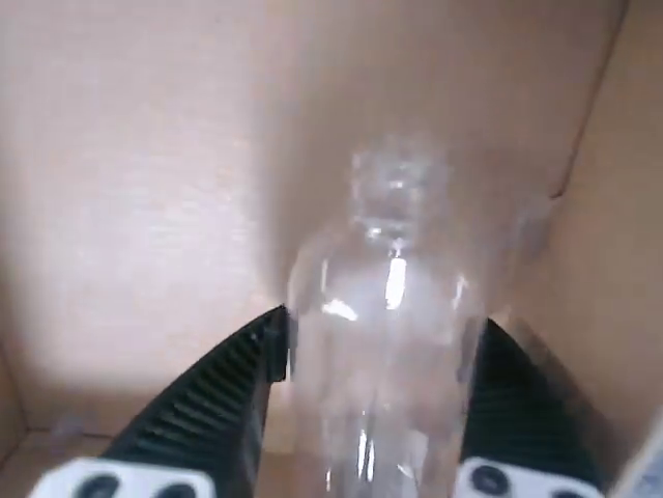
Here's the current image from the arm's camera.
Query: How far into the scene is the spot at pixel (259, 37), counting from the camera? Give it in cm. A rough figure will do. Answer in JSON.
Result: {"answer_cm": 11}
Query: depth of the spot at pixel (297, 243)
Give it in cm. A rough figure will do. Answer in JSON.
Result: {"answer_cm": 13}
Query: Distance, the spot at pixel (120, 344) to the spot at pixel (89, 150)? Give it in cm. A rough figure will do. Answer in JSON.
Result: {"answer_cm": 6}
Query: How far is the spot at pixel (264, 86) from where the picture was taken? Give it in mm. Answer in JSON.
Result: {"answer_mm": 115}
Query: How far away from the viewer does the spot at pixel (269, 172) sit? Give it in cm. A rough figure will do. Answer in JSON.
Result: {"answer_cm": 13}
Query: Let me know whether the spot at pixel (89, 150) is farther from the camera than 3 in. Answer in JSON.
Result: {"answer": true}
